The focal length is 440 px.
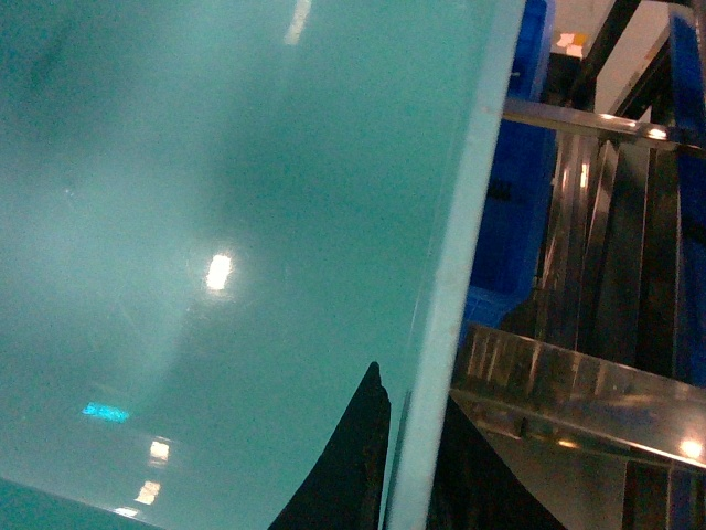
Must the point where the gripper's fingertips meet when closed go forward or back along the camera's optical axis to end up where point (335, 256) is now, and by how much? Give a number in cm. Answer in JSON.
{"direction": "forward", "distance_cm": 6.0}

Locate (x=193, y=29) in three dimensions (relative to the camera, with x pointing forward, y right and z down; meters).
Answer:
(0.184, -0.071, -0.103)

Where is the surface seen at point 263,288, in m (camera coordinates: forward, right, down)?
(0.164, -0.037, 0.005)

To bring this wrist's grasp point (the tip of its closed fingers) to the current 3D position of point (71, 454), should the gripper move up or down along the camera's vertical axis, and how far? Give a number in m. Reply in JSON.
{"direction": "down", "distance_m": 0.043}

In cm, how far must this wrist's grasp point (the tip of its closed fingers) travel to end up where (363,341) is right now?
5.3

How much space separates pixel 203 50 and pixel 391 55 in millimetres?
79

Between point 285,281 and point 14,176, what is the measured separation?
0.127 m

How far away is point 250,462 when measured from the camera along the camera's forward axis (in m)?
0.152

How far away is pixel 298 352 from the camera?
0.157 metres

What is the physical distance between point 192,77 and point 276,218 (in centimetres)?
7.2

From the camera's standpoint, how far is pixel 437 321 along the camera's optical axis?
0.249 ft

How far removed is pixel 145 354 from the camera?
0.543 feet

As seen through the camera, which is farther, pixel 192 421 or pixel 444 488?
pixel 192 421

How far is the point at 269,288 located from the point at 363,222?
42 millimetres

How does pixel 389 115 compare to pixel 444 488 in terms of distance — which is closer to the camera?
pixel 444 488

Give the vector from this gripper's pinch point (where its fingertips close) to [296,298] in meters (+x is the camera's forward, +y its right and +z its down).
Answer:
(0.060, -0.033, -0.014)

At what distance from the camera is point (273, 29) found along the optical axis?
179mm

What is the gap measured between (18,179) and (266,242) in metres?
0.113

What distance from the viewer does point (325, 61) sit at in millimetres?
173

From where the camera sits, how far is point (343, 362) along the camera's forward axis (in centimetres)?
15.3

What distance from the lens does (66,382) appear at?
0.167 metres

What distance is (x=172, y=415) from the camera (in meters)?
0.160

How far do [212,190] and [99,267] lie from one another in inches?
2.14

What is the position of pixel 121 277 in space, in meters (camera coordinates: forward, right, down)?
(0.172, -0.094, 0.001)
